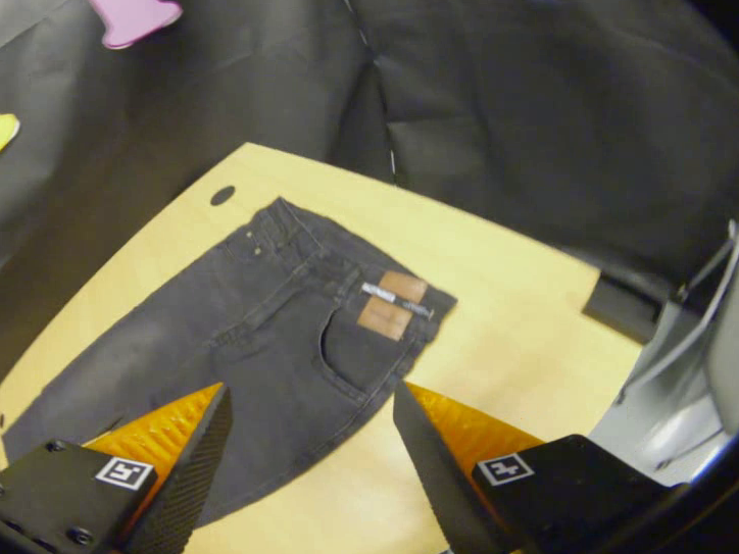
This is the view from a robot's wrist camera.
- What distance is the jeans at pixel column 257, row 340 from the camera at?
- 30.0 cm
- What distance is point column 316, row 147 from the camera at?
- 69.6 cm
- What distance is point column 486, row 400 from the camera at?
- 23.1 cm
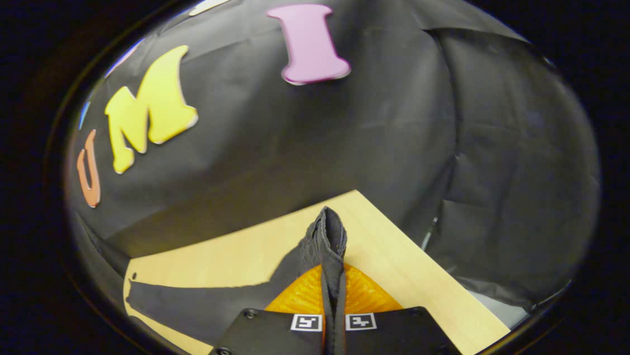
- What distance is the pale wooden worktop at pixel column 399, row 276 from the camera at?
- 23.3 cm
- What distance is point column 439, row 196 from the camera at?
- 61.7 cm
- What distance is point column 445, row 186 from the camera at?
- 59.2 cm
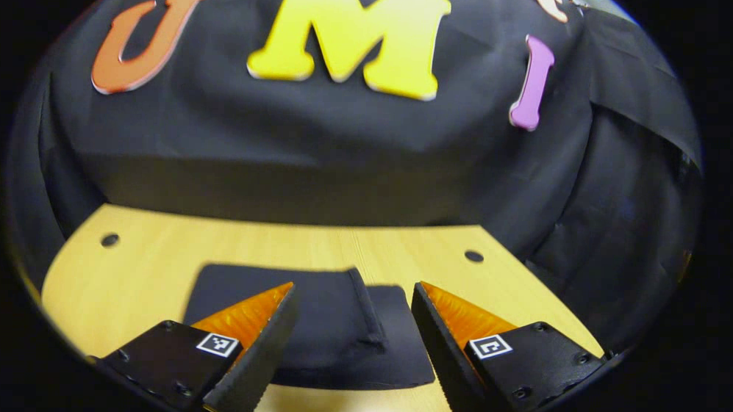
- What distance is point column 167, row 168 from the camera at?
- 34.4 cm
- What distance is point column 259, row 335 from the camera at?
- 8.0 cm
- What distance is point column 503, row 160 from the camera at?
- 53.2 cm
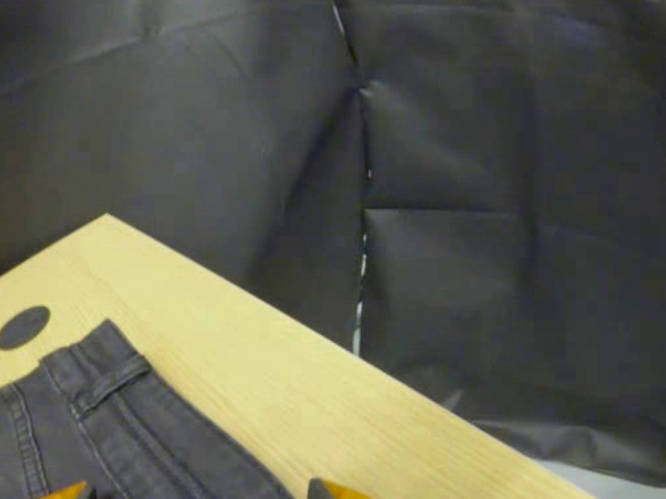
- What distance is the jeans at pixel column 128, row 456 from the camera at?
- 13.2 cm
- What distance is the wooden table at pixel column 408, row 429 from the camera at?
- 14.2 cm
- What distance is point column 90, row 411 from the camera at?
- 15.4 cm
